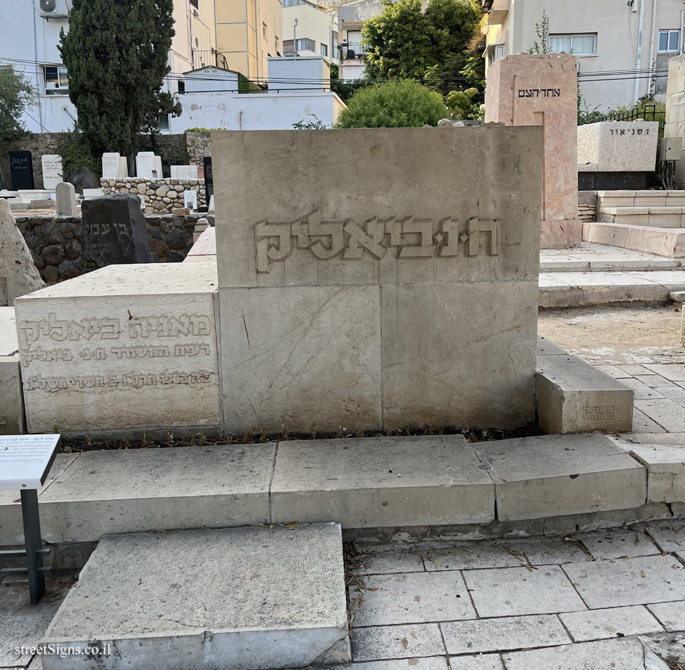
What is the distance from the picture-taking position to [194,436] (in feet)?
11.5

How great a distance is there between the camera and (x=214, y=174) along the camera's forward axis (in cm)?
331

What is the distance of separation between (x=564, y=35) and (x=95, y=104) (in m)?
19.8

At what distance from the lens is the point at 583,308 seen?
7.62 m

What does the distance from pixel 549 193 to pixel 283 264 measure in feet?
30.9

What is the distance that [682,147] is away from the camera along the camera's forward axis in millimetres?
15695

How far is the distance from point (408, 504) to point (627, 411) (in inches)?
52.0

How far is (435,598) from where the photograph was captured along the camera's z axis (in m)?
2.54

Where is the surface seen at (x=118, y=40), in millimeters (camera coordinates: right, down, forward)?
(-9143, -12056, 27297)

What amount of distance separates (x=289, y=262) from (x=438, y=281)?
0.78 meters

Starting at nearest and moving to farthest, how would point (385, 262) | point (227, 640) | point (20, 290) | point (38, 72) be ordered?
1. point (227, 640)
2. point (385, 262)
3. point (20, 290)
4. point (38, 72)

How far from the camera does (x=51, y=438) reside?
2516 millimetres

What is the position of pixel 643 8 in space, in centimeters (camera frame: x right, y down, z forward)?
(1227, -1330, 2720)

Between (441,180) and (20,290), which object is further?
(20,290)

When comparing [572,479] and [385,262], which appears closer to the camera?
[572,479]

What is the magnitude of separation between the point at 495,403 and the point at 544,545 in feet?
3.03

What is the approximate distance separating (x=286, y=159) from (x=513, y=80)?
958 cm

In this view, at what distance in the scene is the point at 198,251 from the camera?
6109 mm

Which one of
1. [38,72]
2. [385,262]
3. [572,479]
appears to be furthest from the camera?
[38,72]

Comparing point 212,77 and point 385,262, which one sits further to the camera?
point 212,77

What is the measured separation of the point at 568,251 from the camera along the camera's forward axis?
11.0 meters

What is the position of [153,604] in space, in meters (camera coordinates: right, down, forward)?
(-0.65, 0.93, 2.31)

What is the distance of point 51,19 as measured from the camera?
33906 millimetres
